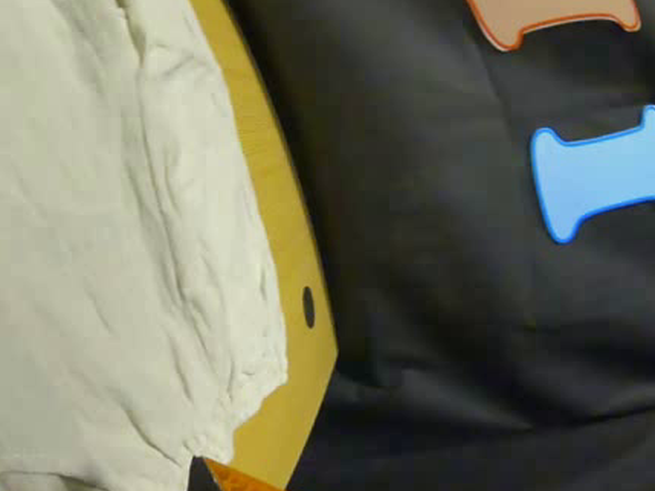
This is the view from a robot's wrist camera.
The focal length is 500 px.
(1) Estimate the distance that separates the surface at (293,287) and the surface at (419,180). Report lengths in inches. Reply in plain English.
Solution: Somewhere around 10 inches.
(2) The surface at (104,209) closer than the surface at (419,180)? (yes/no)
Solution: Yes
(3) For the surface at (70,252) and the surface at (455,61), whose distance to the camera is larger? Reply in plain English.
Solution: Farther: the surface at (455,61)
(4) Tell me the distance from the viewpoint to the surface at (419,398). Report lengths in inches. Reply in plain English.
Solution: Its depth is about 33 inches.
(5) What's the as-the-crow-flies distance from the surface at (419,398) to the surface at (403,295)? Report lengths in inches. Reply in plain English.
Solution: The distance is about 9 inches.
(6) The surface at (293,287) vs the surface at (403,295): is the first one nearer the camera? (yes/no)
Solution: Yes
